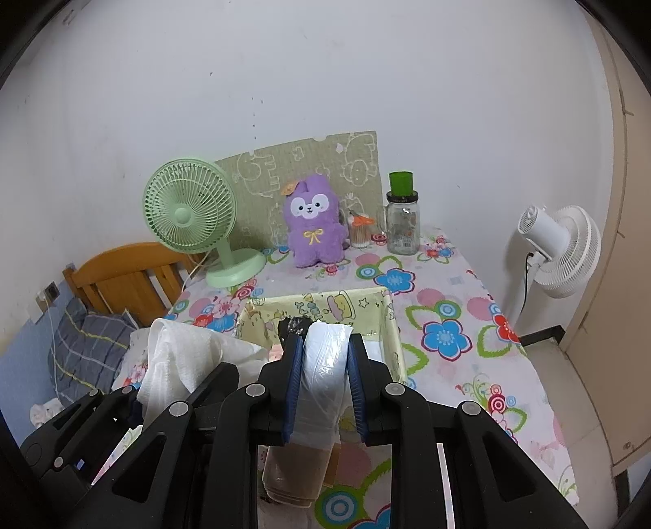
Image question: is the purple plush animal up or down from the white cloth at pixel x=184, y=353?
up

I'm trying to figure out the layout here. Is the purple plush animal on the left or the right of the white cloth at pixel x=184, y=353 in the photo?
right

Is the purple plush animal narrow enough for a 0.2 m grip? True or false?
true

